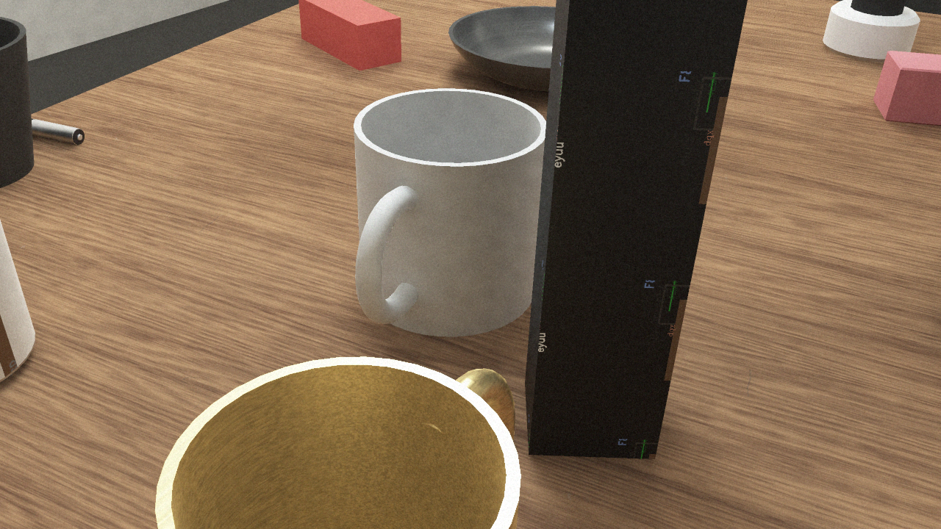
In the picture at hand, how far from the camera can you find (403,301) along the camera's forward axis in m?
0.354

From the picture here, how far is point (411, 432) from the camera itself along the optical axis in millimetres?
214

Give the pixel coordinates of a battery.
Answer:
(57, 132)

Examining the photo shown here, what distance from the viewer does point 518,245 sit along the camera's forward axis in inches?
14.28

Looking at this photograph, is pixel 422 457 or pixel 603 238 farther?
pixel 603 238

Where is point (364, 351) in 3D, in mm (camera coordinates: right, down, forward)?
(-45, 37, 363)

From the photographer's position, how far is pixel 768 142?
55.9 centimetres

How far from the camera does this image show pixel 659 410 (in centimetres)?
30.0

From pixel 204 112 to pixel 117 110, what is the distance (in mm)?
58

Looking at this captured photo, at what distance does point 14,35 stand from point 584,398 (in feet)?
1.282

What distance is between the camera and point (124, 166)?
19.82 inches

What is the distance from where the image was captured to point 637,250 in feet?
0.869

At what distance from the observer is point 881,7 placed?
690 millimetres

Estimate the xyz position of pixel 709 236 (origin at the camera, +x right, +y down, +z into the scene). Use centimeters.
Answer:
(12.7, -1.5, 45.3)

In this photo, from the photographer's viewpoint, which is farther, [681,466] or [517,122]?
[517,122]

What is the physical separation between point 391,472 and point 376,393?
27 millimetres

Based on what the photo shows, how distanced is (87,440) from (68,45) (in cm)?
307.6
